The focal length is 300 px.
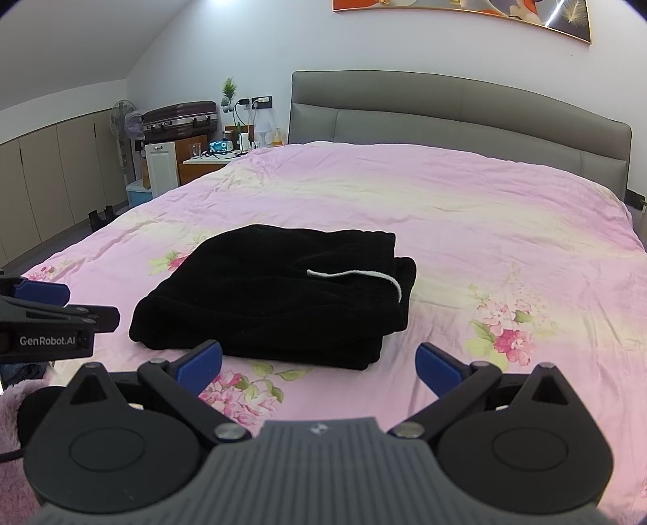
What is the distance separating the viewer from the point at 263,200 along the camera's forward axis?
84.1 cm

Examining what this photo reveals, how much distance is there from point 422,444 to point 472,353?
0.361 meters

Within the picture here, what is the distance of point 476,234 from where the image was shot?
653 mm

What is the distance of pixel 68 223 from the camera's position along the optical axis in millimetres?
2204

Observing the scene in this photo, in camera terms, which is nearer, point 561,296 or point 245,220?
point 561,296

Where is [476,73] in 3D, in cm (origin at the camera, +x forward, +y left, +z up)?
(113.0, -77.6, 100.4)

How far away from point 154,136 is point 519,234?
2321 millimetres

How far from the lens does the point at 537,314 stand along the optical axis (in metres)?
0.410

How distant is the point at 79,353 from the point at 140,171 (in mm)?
3146

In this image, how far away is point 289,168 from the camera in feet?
3.577

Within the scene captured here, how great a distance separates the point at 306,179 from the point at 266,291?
0.730 m

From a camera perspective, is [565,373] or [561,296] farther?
[561,296]

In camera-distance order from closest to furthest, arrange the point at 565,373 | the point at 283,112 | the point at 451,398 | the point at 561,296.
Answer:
the point at 451,398
the point at 565,373
the point at 561,296
the point at 283,112

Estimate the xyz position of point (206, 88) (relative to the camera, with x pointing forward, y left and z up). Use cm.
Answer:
(190.3, 90.4, 143.5)

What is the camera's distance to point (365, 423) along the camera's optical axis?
0.060 metres

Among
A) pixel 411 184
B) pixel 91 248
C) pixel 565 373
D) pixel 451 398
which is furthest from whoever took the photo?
pixel 411 184

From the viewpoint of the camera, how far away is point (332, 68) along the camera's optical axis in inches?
57.86

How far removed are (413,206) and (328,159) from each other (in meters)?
0.442

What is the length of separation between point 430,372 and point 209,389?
0.916 ft

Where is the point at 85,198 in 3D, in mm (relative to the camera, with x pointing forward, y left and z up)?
(2307, 2423, 748)

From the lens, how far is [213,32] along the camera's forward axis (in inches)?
64.24

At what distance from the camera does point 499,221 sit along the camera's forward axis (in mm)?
702

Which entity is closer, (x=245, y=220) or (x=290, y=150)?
(x=245, y=220)
